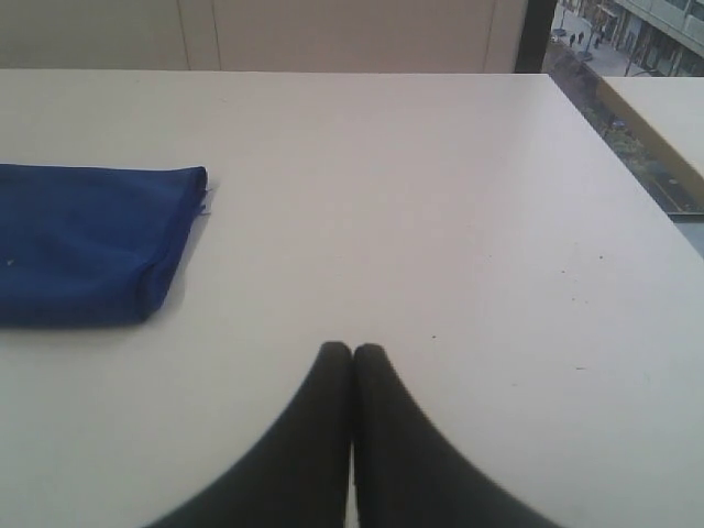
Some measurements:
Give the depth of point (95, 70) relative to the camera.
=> 26.8 in, roughly.
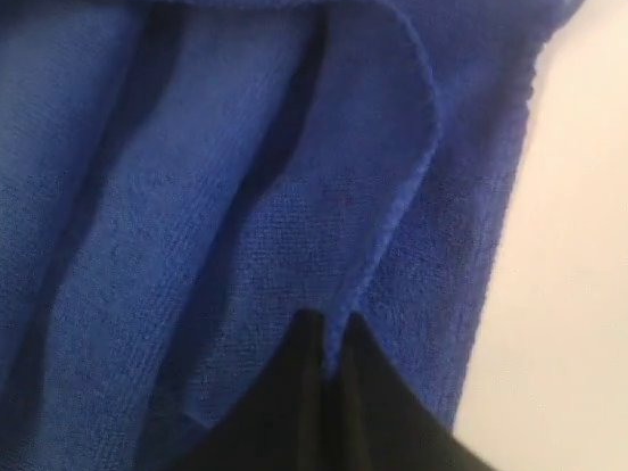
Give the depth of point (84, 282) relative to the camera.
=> 4.8 in, roughly.
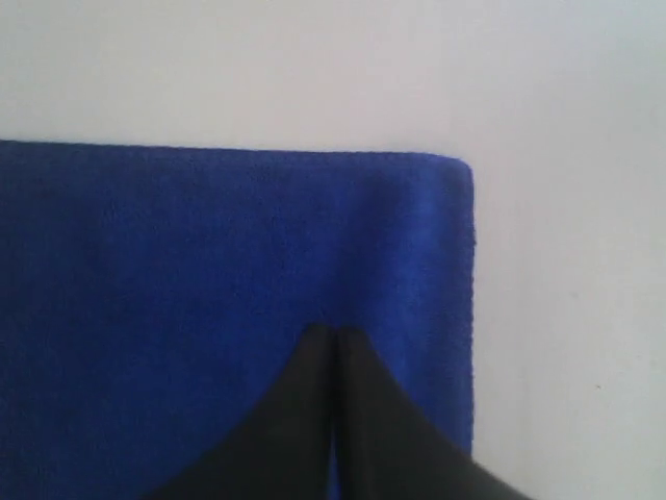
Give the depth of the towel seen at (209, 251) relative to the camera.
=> 7.1 in, roughly.
